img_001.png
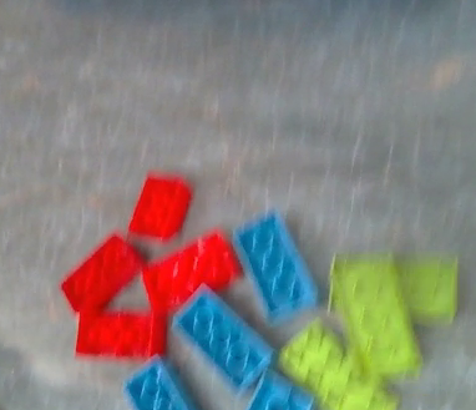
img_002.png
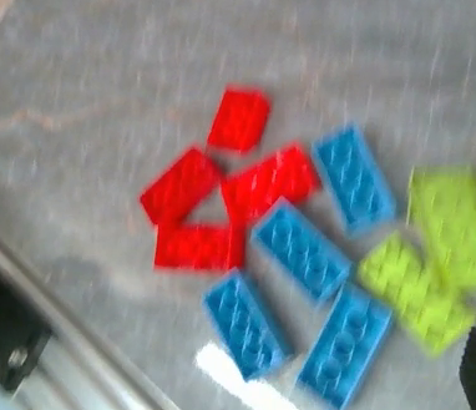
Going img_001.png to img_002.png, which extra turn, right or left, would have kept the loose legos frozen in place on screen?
right
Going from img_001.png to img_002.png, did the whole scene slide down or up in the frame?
up
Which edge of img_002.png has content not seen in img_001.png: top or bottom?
bottom
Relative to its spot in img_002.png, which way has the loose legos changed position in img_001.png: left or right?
left
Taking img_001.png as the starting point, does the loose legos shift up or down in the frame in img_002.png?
up
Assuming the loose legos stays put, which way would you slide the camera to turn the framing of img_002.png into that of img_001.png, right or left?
right
